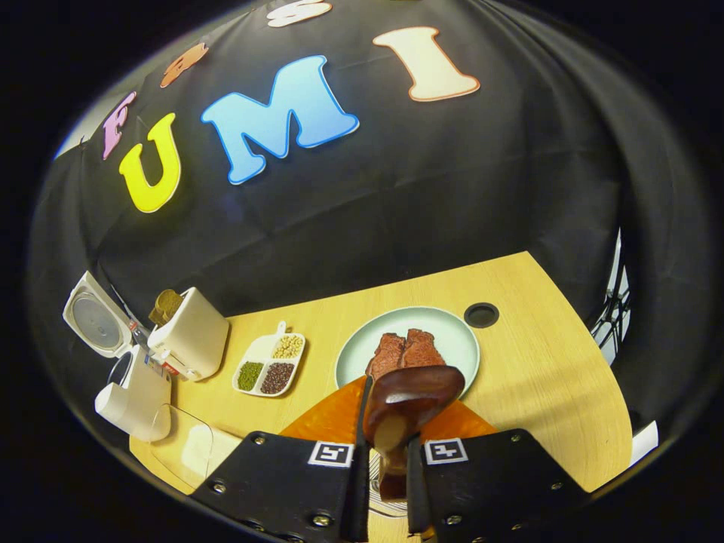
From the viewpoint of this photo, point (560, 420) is 5.8 inches away.
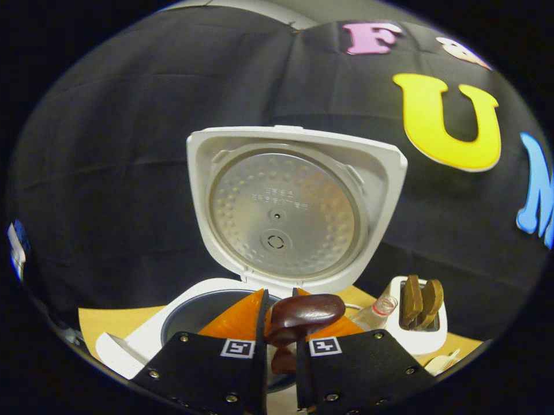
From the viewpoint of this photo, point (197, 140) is 7.2 inches away.
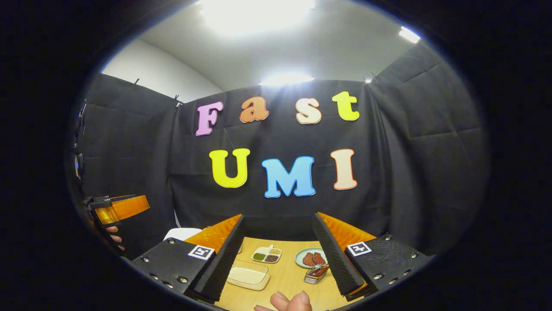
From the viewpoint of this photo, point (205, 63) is 68.5 inches away.
